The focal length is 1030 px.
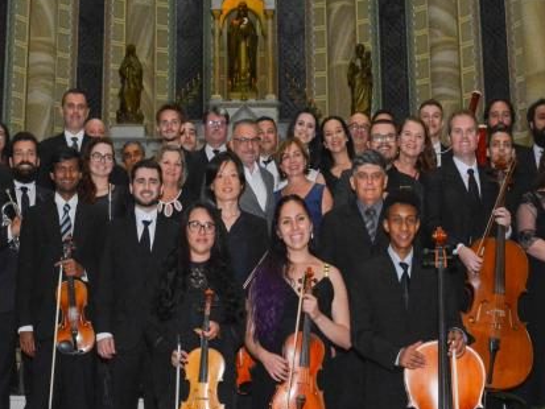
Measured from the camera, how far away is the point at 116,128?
45.3ft

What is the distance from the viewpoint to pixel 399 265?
521cm

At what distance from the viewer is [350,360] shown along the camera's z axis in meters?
5.19

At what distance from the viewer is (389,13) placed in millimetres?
16222

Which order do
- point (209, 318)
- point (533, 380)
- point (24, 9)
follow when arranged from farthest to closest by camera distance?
1. point (24, 9)
2. point (533, 380)
3. point (209, 318)

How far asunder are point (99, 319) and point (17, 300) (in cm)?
52

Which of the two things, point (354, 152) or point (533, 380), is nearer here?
point (533, 380)

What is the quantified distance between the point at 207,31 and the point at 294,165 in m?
10.9

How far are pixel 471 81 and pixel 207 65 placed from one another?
4.31 m

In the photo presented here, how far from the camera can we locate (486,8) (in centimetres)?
1466

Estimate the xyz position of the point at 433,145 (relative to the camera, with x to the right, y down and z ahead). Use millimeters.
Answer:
(1113, -408, 7244)

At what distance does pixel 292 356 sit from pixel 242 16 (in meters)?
10.7

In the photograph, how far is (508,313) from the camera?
17.8ft

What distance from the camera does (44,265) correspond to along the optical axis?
18.2 feet

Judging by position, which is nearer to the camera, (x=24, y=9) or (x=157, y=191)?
(x=157, y=191)

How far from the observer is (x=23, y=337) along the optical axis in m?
5.43

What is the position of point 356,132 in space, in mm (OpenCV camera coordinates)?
(605, -518, 7473)

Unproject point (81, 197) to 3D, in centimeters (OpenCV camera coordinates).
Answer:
(-111, -4, 587)

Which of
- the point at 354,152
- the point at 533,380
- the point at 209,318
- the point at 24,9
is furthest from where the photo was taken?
the point at 24,9

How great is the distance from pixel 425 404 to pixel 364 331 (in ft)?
1.85

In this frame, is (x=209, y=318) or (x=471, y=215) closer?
(x=209, y=318)

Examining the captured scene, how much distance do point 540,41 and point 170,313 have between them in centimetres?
898

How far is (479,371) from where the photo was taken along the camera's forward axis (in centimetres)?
458
